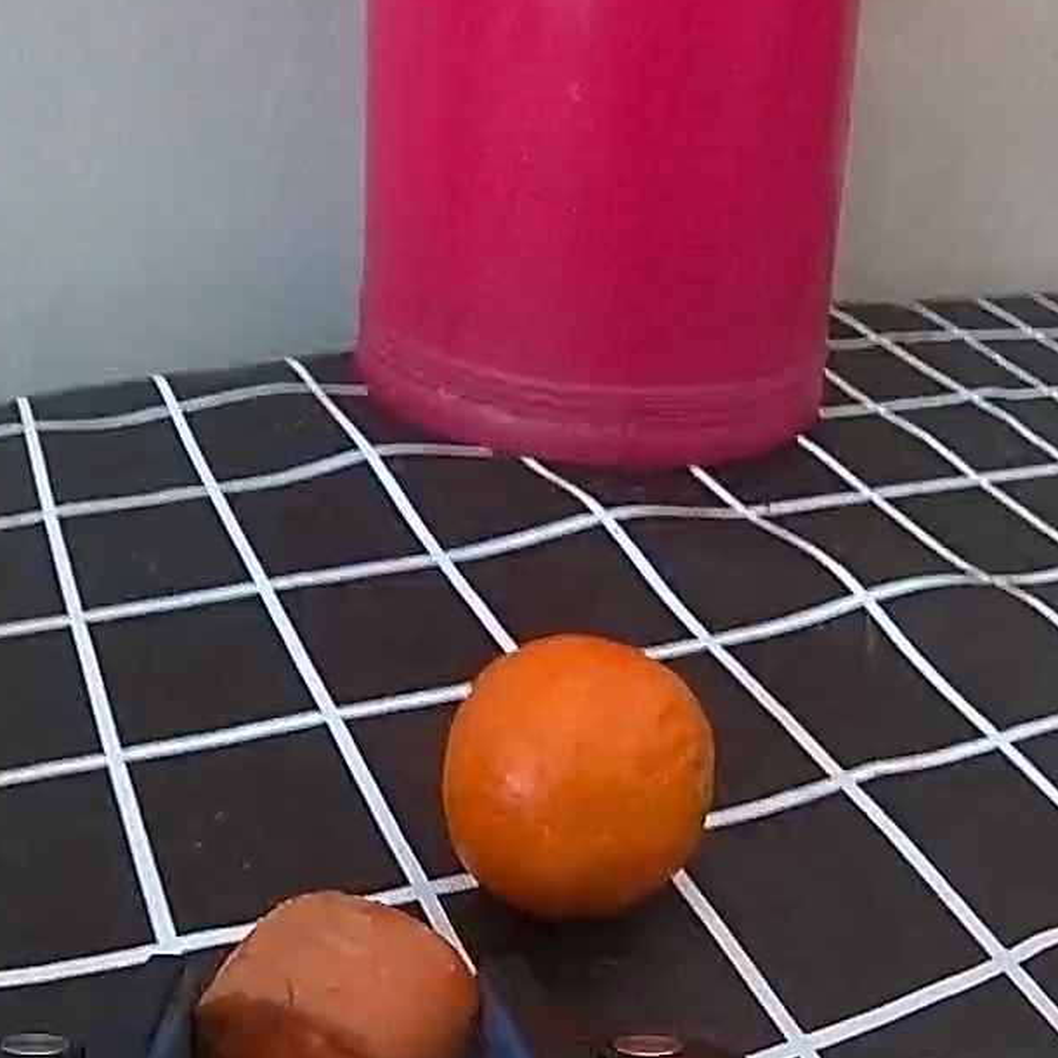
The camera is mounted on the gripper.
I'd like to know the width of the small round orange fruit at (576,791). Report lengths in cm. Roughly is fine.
~4 cm
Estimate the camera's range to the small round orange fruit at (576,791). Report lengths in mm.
~167 mm
